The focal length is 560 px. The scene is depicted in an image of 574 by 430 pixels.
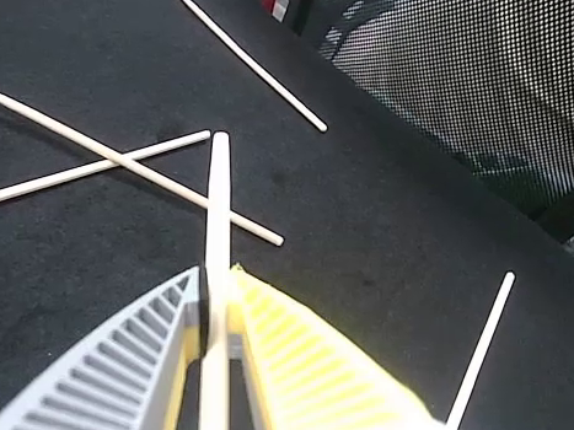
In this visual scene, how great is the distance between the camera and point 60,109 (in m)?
0.342

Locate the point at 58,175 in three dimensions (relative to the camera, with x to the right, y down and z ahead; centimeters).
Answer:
(-12.9, -2.2, 30.7)

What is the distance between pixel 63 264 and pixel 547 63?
1.394 feet

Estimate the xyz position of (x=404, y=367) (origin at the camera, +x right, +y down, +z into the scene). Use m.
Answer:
(0.065, 0.084, 0.323)

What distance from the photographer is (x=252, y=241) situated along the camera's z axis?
337 millimetres

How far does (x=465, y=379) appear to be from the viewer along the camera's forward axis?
336 millimetres

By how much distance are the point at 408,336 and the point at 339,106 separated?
0.216m

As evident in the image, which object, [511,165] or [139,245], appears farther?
[511,165]

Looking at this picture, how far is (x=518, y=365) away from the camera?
14.26 inches

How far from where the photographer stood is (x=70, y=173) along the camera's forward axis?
0.311 m

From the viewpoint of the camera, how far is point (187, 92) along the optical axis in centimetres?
40.6

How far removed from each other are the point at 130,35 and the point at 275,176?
166 mm

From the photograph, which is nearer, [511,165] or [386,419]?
[386,419]

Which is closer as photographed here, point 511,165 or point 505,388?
point 505,388

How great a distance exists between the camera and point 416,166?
465mm

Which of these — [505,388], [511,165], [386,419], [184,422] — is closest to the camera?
[386,419]

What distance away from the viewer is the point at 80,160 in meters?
0.321

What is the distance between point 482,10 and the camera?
1.635 ft

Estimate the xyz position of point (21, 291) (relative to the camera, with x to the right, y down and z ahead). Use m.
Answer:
(-0.124, 0.036, 0.255)

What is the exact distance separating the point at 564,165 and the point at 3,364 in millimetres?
489

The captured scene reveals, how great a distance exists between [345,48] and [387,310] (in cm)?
36.1

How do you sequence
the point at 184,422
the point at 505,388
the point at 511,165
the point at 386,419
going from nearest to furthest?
the point at 386,419, the point at 184,422, the point at 505,388, the point at 511,165

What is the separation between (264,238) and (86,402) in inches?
10.07
